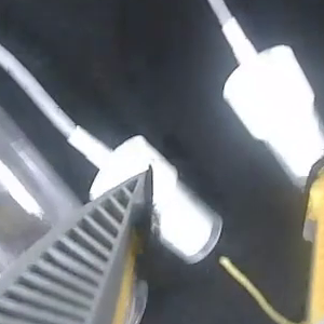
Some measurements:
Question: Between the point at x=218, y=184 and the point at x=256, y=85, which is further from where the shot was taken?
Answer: The point at x=218, y=184 sits farther back.

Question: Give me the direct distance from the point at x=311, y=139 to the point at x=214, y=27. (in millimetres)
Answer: Straight line: 52mm.

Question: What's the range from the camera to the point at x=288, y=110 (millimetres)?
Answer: Estimated at 158mm.

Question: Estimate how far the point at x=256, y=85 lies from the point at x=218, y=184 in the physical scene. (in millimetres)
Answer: It comes to 44mm.

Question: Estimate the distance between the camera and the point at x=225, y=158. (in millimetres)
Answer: Depth: 177mm.

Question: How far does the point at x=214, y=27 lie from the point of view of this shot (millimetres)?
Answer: That's 159mm.

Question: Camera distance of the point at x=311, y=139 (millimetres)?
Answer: That's 168mm.

